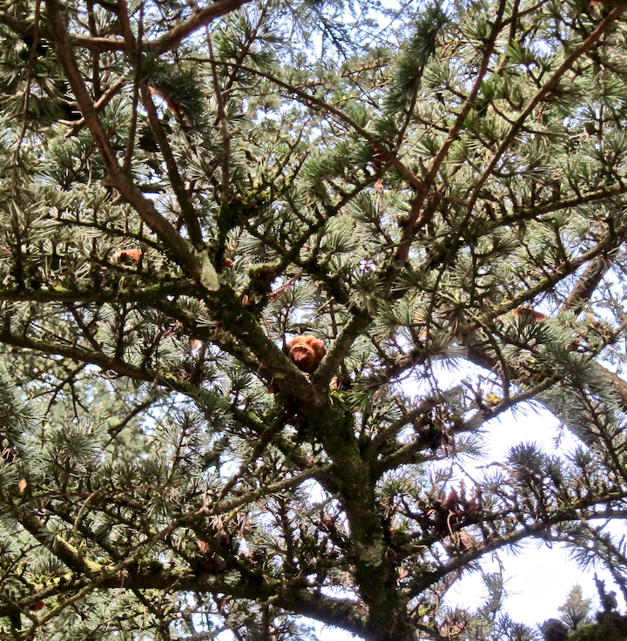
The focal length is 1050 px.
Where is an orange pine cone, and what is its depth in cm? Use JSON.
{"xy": [306, 353], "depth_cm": 157.6}
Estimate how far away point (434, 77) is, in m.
1.357
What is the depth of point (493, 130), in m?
1.344
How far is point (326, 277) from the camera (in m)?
1.521
